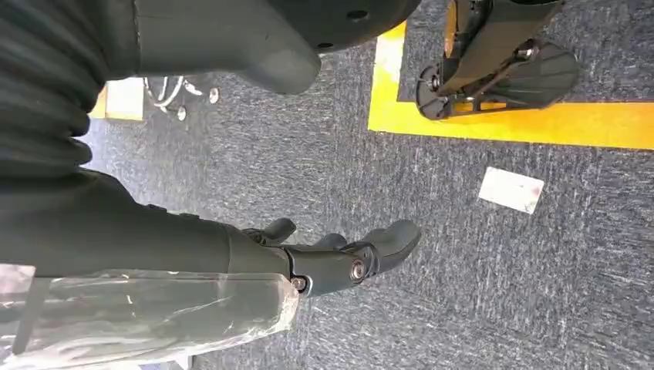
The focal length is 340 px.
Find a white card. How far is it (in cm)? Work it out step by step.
Location: (510, 189)
Edge pixels: (506, 205), (516, 173)
Size in pixels = sqrt((516 - 506)**2 + (205 - 173)**2) = 34 px
Physical size ~ 5.3 cm
Depth = focal length * physical size / size in pixels = 340 * 5.3 / 34 = 53.0 cm
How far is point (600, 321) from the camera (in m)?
0.467
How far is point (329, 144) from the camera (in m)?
0.748
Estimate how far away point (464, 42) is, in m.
0.308
